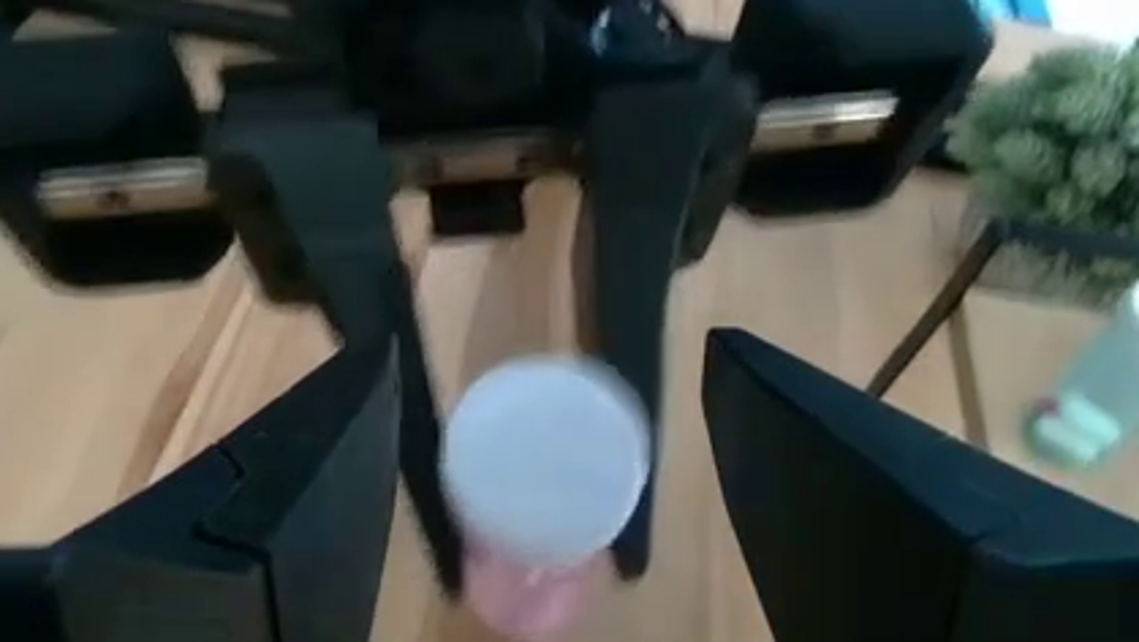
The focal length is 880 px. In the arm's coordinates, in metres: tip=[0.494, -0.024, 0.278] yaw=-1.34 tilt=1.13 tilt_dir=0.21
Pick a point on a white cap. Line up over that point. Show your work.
White cap: pixel (547, 444)
Going straight down, the gripper lands at: (559, 398)
Gap right in the image ~ -0.002 m
Gap up in the image ~ -0.007 m
Image right, in the arm's axes = (cos(yaw), sin(yaw)) = (cos(-1.34), sin(-1.34)) = (0.229, -0.973)
Image up, in the arm's axes = (-sin(yaw), cos(yaw)) = (0.973, 0.229)
Move = gap right * image right + gap up * image up = -0.002 * (0.229, -0.973) + (-0.007) * (0.973, 0.229) = (-0.007, 0.000) m
New position = tip + move = (0.494, -0.024) + (-0.007, 0.000) = (0.487, -0.024) m
Length of the move = sqrt((-0.007)**2 + 0.000**2) = 0.007 m
Lined up to begin with (within 0.02 m)? 0.007 < 0.02, so yes
